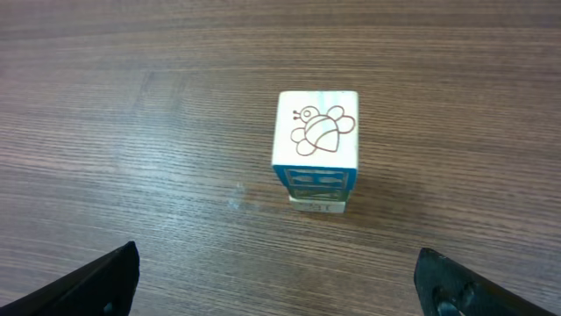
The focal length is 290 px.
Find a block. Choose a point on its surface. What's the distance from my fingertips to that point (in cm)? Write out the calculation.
Where the fingertips would meet: at (277, 261), depth: about 9.5 cm
Block: at (316, 127), depth: about 10.5 cm
Forward = object depth - fingertip depth = 10.5 - 9.5 = 1.0 cm
Right of the fingertips: about 1.5 cm
Down from the fingertips: about -4.6 cm
Straight-line distance = sqrt(forward^2 + right^2 + down^2) = sqrt(1.0^2 + 1.5^2 + (-4.6)^2) = 4.9 cm
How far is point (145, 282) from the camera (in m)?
0.181
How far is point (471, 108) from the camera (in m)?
0.188
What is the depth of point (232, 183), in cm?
19.6
